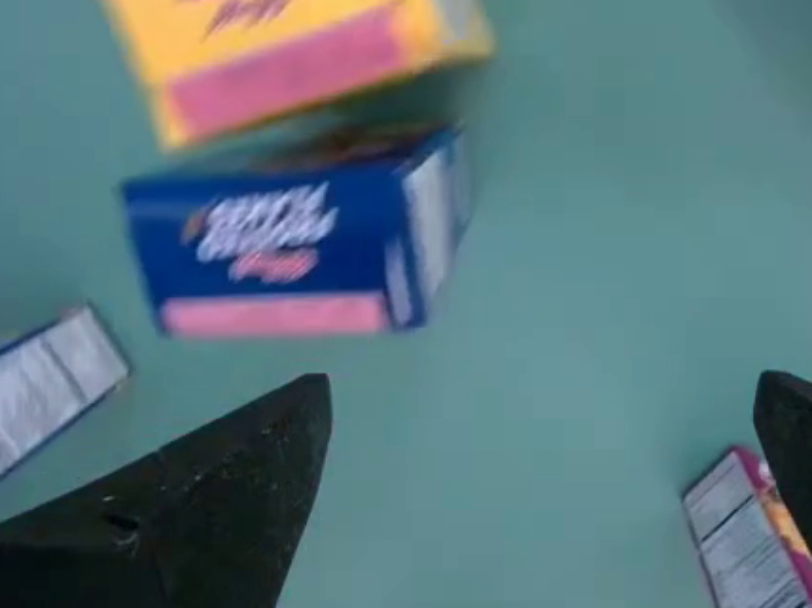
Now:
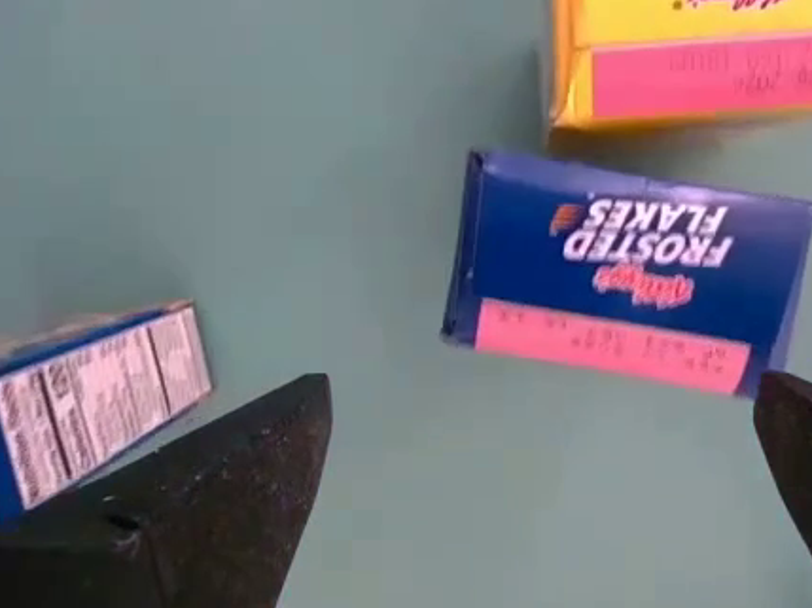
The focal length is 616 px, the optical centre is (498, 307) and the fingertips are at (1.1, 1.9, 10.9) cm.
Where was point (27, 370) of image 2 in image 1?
out of view
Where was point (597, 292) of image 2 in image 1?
[233, 283]
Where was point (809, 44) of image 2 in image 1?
[327, 35]
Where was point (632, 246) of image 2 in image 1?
[254, 236]
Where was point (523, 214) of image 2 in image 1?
[163, 234]
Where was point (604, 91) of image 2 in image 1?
[189, 116]
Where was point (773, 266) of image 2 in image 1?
[375, 222]
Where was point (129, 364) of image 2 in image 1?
[29, 373]
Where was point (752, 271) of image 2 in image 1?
[360, 230]
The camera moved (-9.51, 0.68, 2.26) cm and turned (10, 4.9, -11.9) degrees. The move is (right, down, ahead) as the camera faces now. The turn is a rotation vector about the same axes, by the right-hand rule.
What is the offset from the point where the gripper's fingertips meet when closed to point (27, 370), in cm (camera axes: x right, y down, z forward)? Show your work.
Match in image 1: out of view, so can't triangulate
Depth by eye ≈ 16.1 cm
Right of the camera ≈ -12.5 cm
Down from the camera ≈ 1.7 cm
From the fingertips = (right, down, depth) - fingertips = (-12.5, 1.7, 16.1) - (1.1, 1.9, 10.9) = (-13.6, -0.2, 5.2) cm
Between the fingers? no
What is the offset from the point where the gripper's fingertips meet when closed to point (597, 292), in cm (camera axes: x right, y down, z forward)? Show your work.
Match in image 1: (233, 283)
Lens distortion: small
Without the rotation = (233, 283) rotated by (-10, -4.9, 11.9) degrees = (168, 329)
Shift in x = 168 - 597 = -429 px
Pixels from centre = 168 - 498 = -330 px
Depth = (focal length · move right - pixels from centre · move ahead) / shift = (616 · (-9.51) - (-330) · 2.26) / (-429) = (-5858.16 - (-745.8)) / (-429) = -5112.36 / (-429) = 11.9 cm
Right of the camera = (x - centre x) · depth / focal length = (597 - 498) · 11.9 / 616 = 1.9 cm
Down from the camera = (y - centre y) · depth / focal length = (292 - 307) · 11.9 / 616 = -0.3 cm
From the fingertips = (right, down, depth) - fingertips = (1.9, -0.3, 11.9) - (1.1, 1.9, 10.9) = (0.8, -2.2, 1.0) cm
Between the fingers? no
